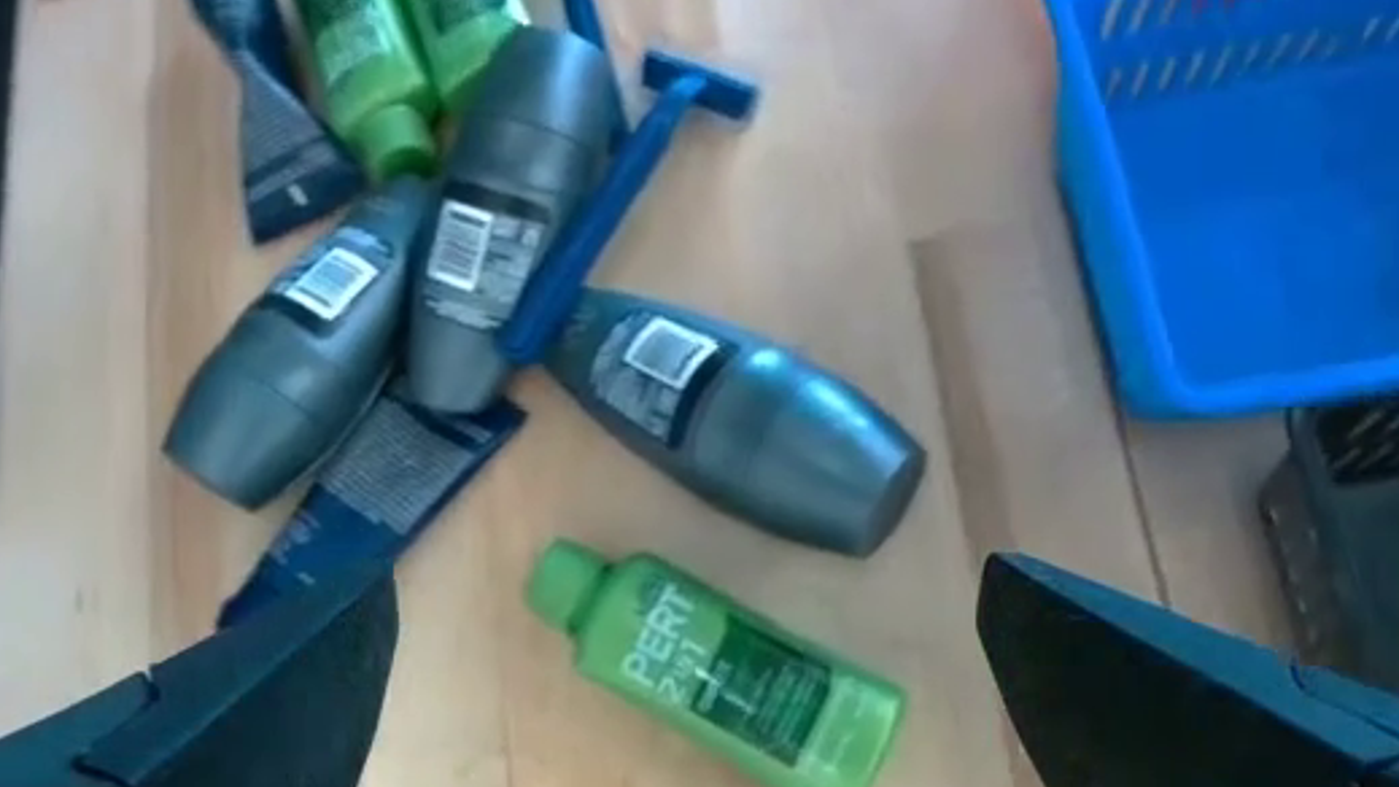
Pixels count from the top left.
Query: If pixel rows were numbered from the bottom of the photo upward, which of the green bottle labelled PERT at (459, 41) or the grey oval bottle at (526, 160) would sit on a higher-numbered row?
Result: the green bottle labelled PERT
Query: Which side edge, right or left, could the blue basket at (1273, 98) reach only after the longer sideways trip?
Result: left
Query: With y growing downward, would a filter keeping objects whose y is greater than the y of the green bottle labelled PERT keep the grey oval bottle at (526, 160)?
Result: yes
